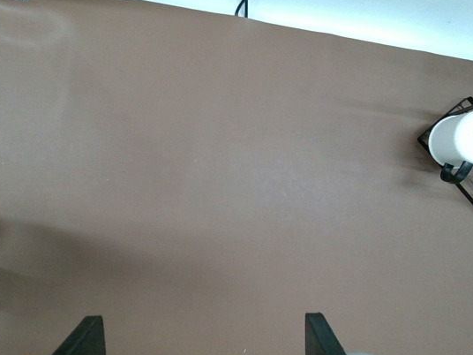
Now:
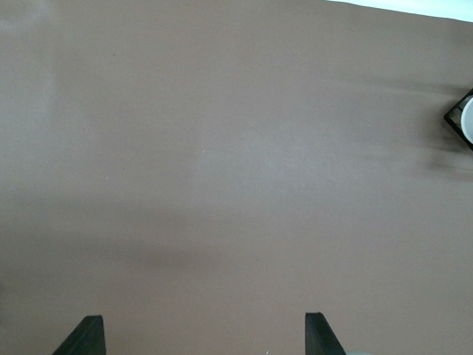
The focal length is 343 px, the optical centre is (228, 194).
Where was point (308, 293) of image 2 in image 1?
[285, 296]
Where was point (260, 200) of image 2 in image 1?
[245, 207]
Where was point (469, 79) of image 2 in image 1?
[441, 106]
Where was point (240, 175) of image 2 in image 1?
[227, 183]
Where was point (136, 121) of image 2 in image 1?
[137, 130]
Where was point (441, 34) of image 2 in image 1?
[416, 65]
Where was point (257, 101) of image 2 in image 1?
[246, 118]
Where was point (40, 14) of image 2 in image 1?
[60, 34]
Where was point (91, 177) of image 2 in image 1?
[94, 178]
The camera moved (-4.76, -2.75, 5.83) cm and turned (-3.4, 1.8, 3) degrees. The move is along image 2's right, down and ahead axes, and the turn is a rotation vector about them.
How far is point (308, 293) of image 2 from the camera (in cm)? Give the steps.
In image 1: (285, 296)
Lens distortion: small
Corrected for the turn = (285, 296) rotated by (3.4, -1.8, -3) degrees = (278, 271)
Shift in x = 278 - 308 = -30 px
Pixels from centre = 278 - 228 = 50 px
Depth = (focal length × move right - pixels from centre × move ahead) / shift = (343 × (-4.76) - 50 × 5.83) / (-30) = (-1632.68 - 291.5) / (-30) = -1924.18 / (-30) = 64.1 cm
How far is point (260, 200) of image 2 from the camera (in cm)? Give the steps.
In image 1: (245, 207)
Lens distortion: small
Corrected for the turn = (245, 207) rotated by (3.4, -1.8, -3) degrees = (234, 186)
Shift in x = 234 - 260 = -26 px
Pixels from centre = 234 - 228 = 6 px
Depth = (focal length × move right - pixels from centre × move ahead) / shift = (343 × (-4.76) - 6 × 5.83) / (-26) = (-1632.68 - 34.98) / (-26) = -1667.66 / (-26) = 64.1 cm
